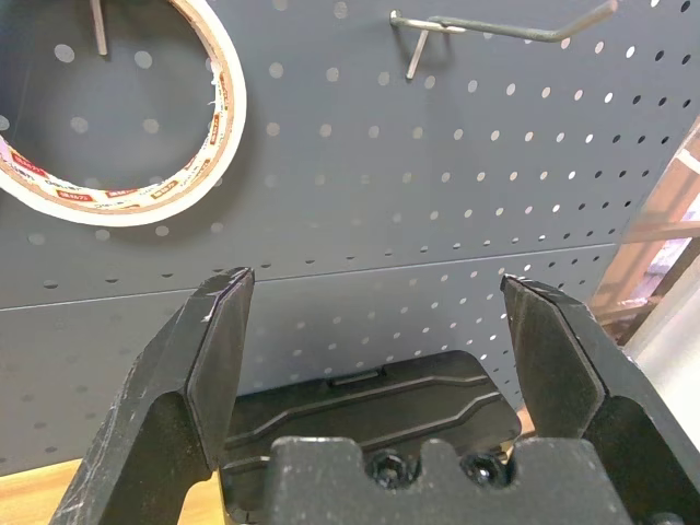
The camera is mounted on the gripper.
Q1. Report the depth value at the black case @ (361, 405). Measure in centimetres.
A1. The depth is 28.5 centimetres.

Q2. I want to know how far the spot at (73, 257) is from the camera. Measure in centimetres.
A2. I'd estimate 19.5 centimetres.

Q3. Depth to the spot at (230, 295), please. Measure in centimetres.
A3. About 10.6 centimetres from the camera.

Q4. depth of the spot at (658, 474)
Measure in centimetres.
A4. Maybe 6.9 centimetres.

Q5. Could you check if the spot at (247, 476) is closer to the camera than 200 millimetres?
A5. no

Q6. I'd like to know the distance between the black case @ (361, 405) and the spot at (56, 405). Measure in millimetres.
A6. Estimated: 176 millimetres.

